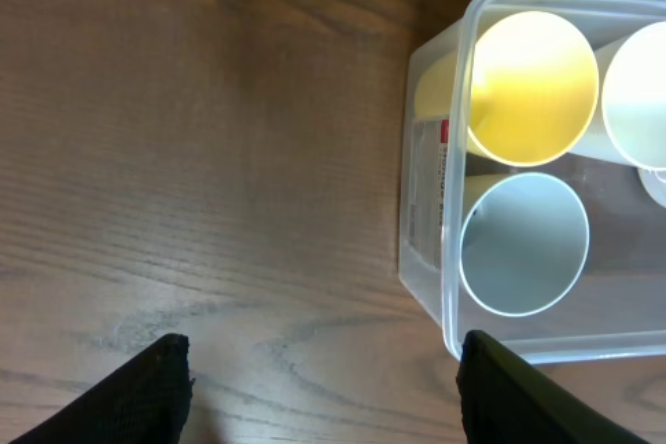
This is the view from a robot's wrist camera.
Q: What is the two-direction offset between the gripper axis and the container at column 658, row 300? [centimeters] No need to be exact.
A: 28 cm to the right, 17 cm down
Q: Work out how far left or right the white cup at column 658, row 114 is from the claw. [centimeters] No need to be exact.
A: 19 cm to the right
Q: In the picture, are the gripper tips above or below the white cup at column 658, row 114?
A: below
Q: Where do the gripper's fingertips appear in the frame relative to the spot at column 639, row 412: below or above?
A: above
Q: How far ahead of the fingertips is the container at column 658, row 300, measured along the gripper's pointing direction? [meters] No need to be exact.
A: around 0.22 m
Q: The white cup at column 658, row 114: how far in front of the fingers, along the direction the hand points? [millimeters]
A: around 173 mm
